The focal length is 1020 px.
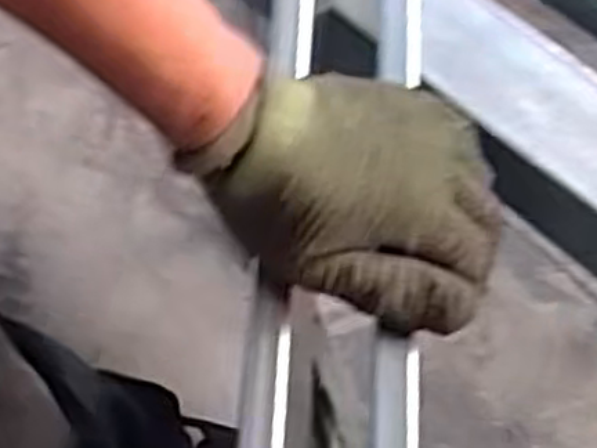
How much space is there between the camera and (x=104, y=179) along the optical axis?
150.7 cm

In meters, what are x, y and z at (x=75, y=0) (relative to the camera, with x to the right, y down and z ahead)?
(-0.085, -0.086, 0.407)

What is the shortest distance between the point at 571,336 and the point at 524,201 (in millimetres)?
727

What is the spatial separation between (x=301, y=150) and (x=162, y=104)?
6.2 centimetres

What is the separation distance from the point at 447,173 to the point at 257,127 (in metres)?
0.09

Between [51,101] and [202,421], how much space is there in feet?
1.88

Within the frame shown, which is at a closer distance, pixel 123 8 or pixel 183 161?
pixel 123 8

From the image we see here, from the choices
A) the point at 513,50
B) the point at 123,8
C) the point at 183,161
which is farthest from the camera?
the point at 513,50

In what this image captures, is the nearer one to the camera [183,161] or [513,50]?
[183,161]

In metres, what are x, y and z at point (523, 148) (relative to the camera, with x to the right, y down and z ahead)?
(0.139, -0.047, 0.619)

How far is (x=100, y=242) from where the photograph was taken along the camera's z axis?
145.7cm

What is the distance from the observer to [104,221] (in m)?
1.48

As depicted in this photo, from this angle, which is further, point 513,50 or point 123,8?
point 513,50

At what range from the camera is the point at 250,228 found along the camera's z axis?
1.504 ft

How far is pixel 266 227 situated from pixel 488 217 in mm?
111

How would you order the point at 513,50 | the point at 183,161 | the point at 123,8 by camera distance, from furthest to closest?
the point at 513,50, the point at 183,161, the point at 123,8

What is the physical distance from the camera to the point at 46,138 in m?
1.54

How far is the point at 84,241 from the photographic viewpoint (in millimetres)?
1462

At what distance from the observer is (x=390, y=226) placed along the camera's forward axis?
44.7 centimetres

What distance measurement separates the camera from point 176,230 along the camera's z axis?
1.47 meters

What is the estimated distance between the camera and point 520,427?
1.27 m

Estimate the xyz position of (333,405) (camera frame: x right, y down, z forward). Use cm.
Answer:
(4.5, 22.5, 126.4)

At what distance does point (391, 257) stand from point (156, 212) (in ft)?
3.46
